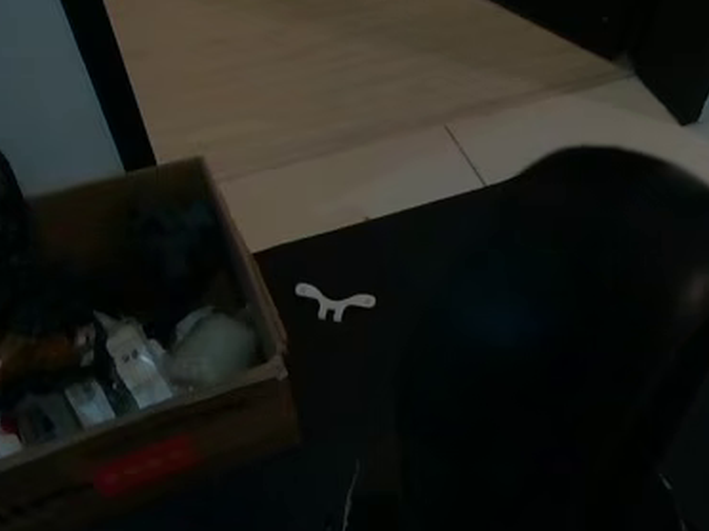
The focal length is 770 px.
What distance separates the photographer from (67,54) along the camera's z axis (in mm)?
827

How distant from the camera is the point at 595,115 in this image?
1.234m

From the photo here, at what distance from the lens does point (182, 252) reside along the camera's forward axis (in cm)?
92.5

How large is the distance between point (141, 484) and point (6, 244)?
28.3cm

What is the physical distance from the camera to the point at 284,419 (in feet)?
2.720

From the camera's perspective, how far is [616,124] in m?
1.217

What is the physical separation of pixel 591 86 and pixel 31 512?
1.034 metres

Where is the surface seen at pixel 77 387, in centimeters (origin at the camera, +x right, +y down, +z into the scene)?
(-28.7, 12.8, 82.5)

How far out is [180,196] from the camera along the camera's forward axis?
94.9cm

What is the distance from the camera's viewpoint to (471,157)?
3.888 ft

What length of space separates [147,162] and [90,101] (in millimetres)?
101

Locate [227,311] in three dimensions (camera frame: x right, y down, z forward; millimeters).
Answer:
(-157, 58, 980)

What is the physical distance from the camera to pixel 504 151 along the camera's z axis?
3.896ft

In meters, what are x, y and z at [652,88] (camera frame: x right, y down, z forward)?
(0.503, -0.300, 1.271)

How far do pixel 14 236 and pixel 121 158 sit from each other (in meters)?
0.161

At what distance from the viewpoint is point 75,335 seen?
2.628ft
